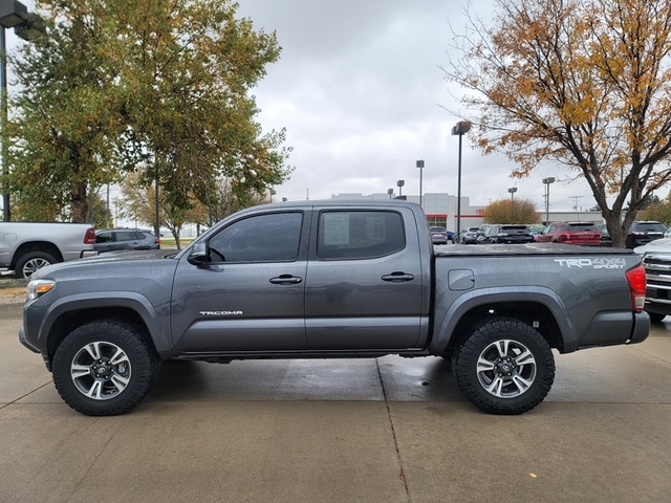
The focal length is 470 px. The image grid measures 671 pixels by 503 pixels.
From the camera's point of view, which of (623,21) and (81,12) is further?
(81,12)

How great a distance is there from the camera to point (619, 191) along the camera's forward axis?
1191 cm

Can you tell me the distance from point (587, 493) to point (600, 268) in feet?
6.20

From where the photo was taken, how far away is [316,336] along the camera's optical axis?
4.05 metres

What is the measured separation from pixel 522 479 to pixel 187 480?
219cm

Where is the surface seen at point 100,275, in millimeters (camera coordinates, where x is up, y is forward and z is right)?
(-201, 4031, -2008)

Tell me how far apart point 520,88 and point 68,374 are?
32.3 ft

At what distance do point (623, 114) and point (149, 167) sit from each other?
12884 mm

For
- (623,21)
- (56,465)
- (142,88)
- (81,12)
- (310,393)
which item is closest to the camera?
(56,465)

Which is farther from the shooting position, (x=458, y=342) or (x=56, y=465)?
(x=458, y=342)

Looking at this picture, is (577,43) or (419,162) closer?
(577,43)

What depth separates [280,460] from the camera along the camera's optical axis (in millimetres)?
3320

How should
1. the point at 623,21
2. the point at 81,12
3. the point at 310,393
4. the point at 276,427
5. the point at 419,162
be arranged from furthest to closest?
the point at 419,162 → the point at 81,12 → the point at 623,21 → the point at 310,393 → the point at 276,427

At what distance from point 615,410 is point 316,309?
2.82 metres

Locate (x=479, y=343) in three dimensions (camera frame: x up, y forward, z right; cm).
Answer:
(-79, 405, 124)

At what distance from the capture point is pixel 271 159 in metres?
15.9

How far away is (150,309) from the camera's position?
4.00m

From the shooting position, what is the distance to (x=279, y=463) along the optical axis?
3279 millimetres

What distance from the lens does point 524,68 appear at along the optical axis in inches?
412

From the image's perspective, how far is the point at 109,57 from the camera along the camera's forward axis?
12148mm

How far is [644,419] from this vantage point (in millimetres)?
3990

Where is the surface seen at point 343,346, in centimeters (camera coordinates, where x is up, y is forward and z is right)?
(-82, 409, 7)

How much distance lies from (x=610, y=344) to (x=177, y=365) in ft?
15.1
